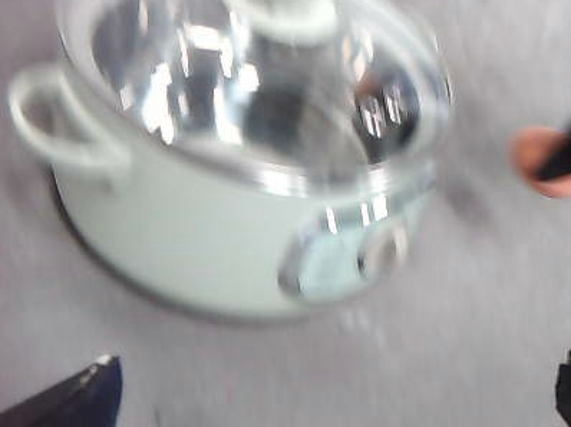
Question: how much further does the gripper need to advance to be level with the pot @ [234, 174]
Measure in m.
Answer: 0.195 metres

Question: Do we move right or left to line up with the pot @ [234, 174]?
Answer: left

